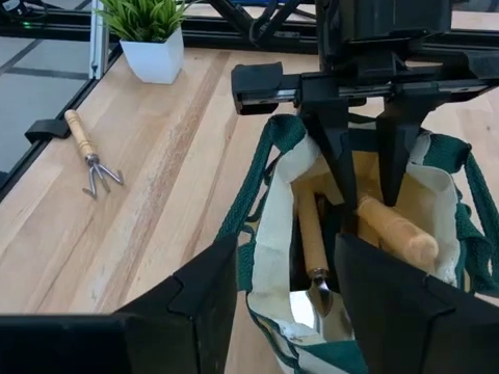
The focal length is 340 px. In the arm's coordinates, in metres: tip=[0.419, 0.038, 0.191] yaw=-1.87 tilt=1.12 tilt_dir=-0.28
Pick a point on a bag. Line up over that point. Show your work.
Bag: pixel (304, 349)
Where the gripper would land: (281, 321)
Gap right in the picture ≈ 0.010 m
Gap up in the picture ≈ -0.011 m
Picture right, in the arm's axes = (cos(yaw), sin(yaw)) = (cos(-1.87), sin(-1.87)) = (-0.295, -0.956)
Picture up, in the arm's axes = (-sin(yaw), cos(yaw)) = (0.956, -0.295)
Move = gap right × picture right + gap up × picture up = 0.010 × (-0.295, -0.956) + (-0.011) × (0.956, -0.295) = (-0.013, -0.006) m
New position = tip + move = (0.419, 0.038) + (-0.013, -0.006) = (0.406, 0.032) m
Length of the move = √((-0.013)² + (-0.006)²) = 0.014 m
Already lined up (within 0.02 m)? 0.014 < 0.02, so yes
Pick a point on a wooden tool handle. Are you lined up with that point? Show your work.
Wooden tool handle: pixel (86, 147)
Where the gripper would land: (281, 321)
Gap right in the picture ≈ -0.215 m
Gap up in the picture ≈ 0.252 m
Picture right, in the arm's axes = (cos(yaw), sin(yaw)) = (cos(-1.87), sin(-1.87)) = (-0.295, -0.956)
Picture up, in the arm's axes = (-sin(yaw), cos(yaw)) = (0.956, -0.295)
Move = gap right × picture right + gap up × picture up = -0.215 × (-0.295, -0.956) + 0.252 × (0.956, -0.295) = (0.304, 0.131) m
New position = tip + move = (0.419, 0.038) + (0.304, 0.131) = (0.723, 0.169) m
Length of the move = √(0.304² + 0.131²) = 0.331 m
Lined up (within 0.02 m)? 0.331 ≥ 0.02, so no
